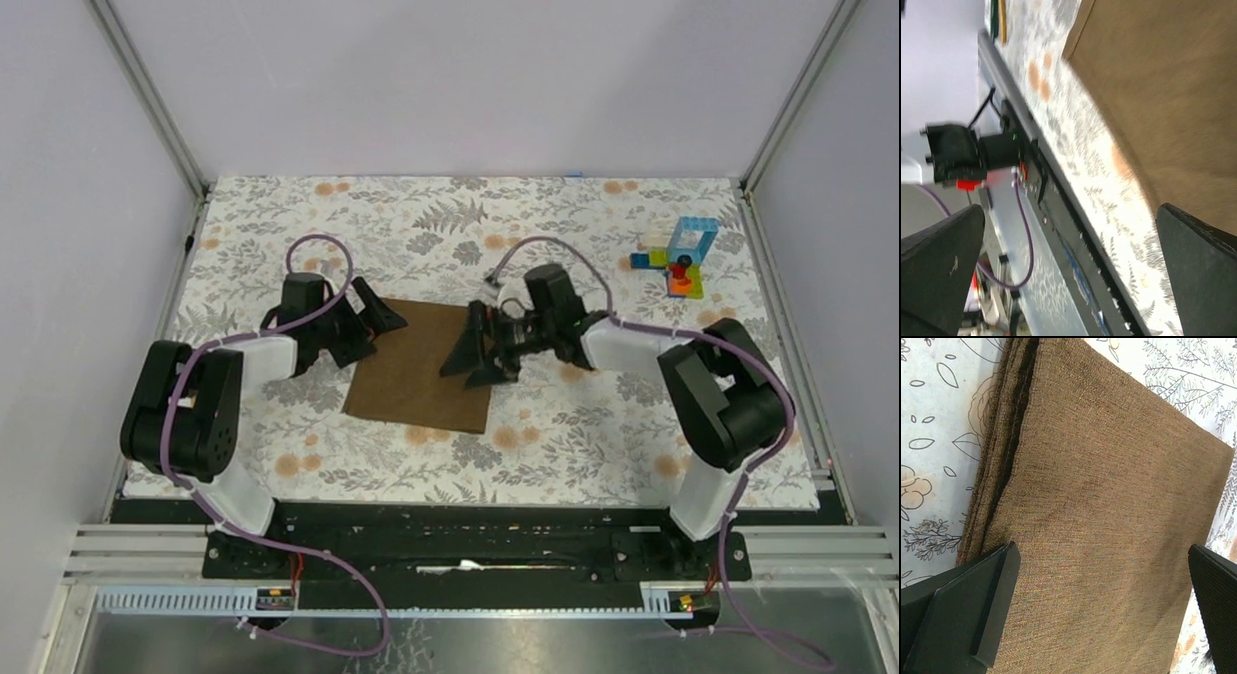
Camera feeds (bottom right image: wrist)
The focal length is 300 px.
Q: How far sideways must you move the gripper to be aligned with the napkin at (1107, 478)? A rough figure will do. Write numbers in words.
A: right by four millimetres
